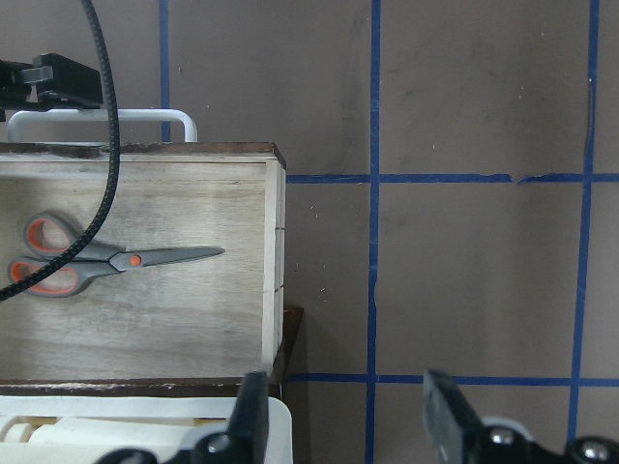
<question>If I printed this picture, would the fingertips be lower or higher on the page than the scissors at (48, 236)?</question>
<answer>In the picture, the fingertips appear lower than the scissors at (48, 236).</answer>
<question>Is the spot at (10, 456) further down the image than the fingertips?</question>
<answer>Yes.</answer>
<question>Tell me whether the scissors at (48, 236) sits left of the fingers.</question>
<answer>Yes.</answer>
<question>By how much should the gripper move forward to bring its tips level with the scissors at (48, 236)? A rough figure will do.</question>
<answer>11 inches.</answer>
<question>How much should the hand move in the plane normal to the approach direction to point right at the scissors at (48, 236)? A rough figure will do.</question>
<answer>Left: 10 inches and up: 1 inch.</answer>
